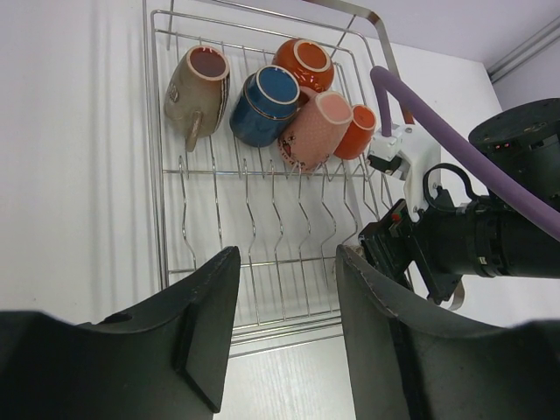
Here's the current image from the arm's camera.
<question>If the beige cup located at 197,92 is to end up where the pink cup located at 313,136 is now, must it go right or left in the camera view?
(1) left (2) right</question>
<answer>(2) right</answer>
<question>If the image were mirrored left-to-right, which side would the pink cup located at 313,136 be on relative to the beige cup located at 197,92, right or left?
(1) right (2) left</question>
<answer>(2) left</answer>
